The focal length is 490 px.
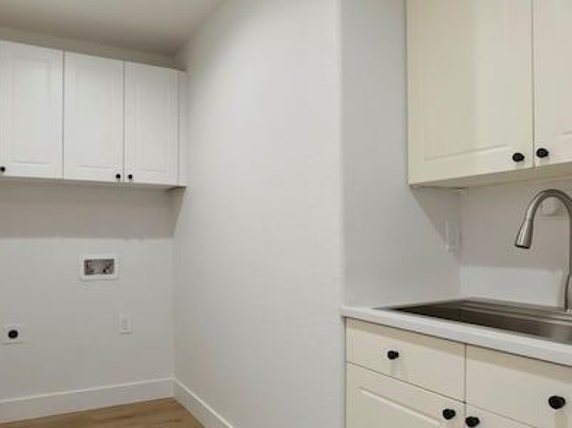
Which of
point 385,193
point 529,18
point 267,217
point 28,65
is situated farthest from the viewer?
point 28,65

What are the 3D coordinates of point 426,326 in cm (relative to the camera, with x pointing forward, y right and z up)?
(149, 42, -34)

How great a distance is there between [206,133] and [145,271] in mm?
1109

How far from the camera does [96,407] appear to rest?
10.3 feet

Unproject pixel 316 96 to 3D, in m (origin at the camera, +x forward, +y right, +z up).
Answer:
(1.97, 0.12, 0.47)

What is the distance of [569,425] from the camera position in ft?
3.72

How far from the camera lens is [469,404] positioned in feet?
4.47

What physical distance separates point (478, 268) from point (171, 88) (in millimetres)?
2241

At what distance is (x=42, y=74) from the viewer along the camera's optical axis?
2882 millimetres

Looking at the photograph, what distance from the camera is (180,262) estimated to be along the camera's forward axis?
3359 millimetres

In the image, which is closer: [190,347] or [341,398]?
[341,398]

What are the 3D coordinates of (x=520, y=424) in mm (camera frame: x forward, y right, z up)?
(1238, 592, -535)

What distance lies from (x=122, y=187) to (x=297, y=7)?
1840 millimetres

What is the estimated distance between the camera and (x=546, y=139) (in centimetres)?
152

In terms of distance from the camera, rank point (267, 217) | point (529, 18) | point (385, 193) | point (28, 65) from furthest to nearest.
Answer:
point (28, 65) > point (267, 217) > point (385, 193) > point (529, 18)

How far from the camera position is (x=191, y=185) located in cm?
318

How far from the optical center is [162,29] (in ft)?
10.2

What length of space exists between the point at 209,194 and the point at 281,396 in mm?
1294

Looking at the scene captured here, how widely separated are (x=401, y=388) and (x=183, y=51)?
8.92 feet

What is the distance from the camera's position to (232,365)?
2.58 metres

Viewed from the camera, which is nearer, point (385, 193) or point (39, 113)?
point (385, 193)

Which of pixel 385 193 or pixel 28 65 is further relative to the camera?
pixel 28 65

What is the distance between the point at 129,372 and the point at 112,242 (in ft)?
3.02
